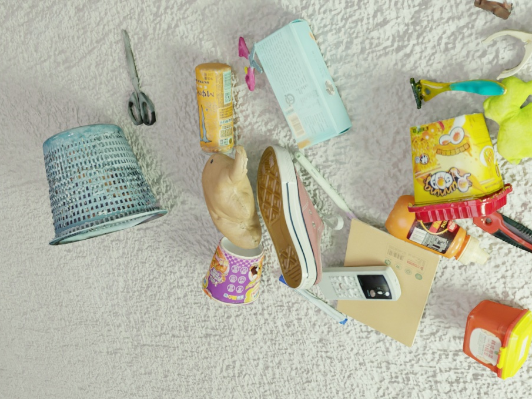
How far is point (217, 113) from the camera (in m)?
0.870
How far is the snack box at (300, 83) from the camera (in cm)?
79.5
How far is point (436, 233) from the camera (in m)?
0.737
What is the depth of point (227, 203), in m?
0.845
